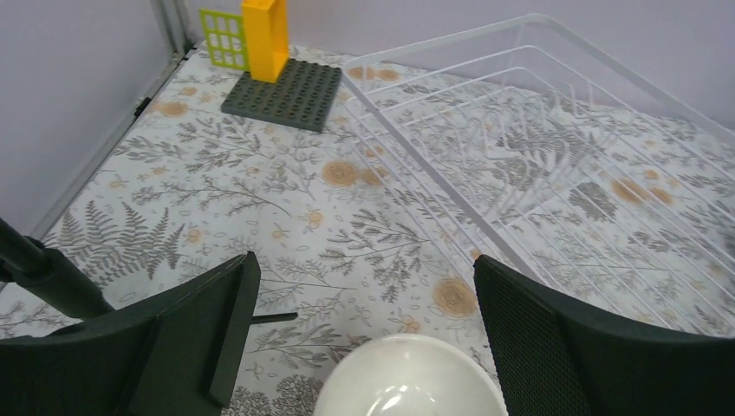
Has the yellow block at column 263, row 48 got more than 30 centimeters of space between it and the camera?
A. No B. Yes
B.

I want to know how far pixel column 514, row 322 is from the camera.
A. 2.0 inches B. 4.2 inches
B.

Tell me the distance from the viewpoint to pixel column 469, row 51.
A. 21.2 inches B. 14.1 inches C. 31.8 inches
A.

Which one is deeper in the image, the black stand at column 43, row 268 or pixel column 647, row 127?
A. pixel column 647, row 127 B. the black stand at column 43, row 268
A.

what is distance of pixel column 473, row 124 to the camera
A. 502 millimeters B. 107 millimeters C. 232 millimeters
A.

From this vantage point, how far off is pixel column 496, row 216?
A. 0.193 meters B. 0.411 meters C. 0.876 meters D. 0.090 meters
B.

